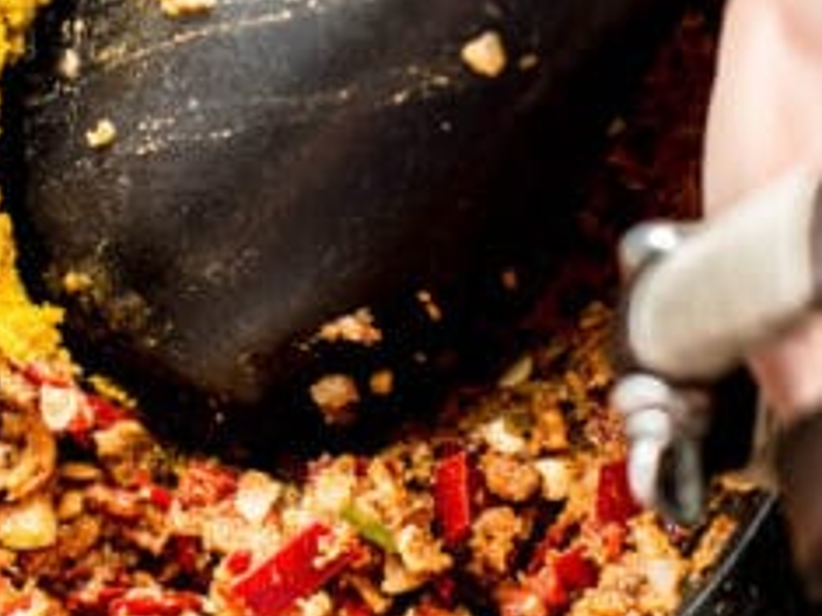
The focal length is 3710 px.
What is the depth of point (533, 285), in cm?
39.2
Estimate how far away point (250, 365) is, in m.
0.385
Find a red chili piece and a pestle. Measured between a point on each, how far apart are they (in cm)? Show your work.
Red chili piece: pixel (292, 572), depth ≈ 38.5 cm
Pestle: pixel (397, 1), depth ≈ 35.1 cm
Offset in the image plane ≈ 5.8 cm
Depth offset = 38.5 - 35.1 = 3.4 cm
Distance = √(offset in the image plane² + depth offset²) = √(5.8² + 3.4²) = 6.7 cm
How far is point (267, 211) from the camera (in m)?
0.369
